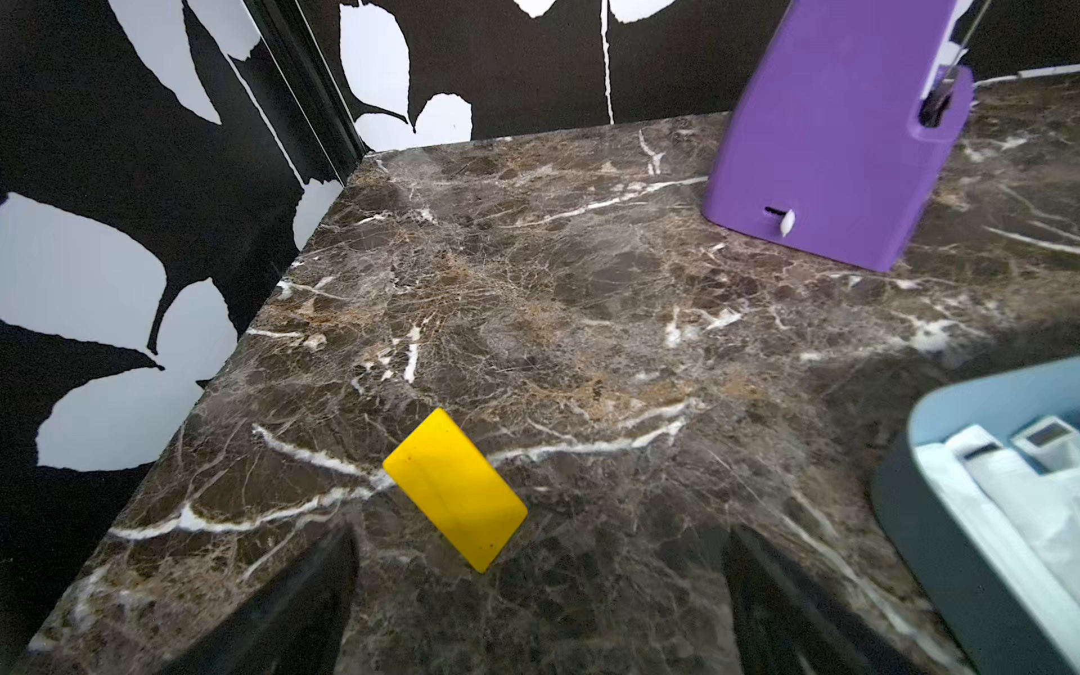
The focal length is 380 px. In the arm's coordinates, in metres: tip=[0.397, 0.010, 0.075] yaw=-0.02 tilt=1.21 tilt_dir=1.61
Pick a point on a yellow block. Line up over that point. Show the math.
Yellow block: pixel (436, 465)
Going straight down, the gripper lands at: (555, 592)
Offset right in the picture: about -0.041 m
Offset up in the picture: about 0.033 m
Picture right, in the arm's axes = (cos(yaw), sin(yaw)) = (cos(-0.02), sin(-0.02)) = (1.000, -0.020)
Picture up, in the arm's axes = (-sin(yaw), cos(yaw)) = (0.020, 1.000)
Move = offset right * picture right + offset up * picture up = -0.041 * (1.000, -0.020) + 0.033 * (0.020, 1.000) = (-0.040, 0.034) m
Target = tip + move = (0.397, 0.010) + (-0.040, 0.034) = (0.357, 0.044) m
Distance to move = sqrt((-0.040)^2 + 0.034^2) = 0.052 m
Already lined up (within 0.02 m)? 0.052 >= 0.02, so no
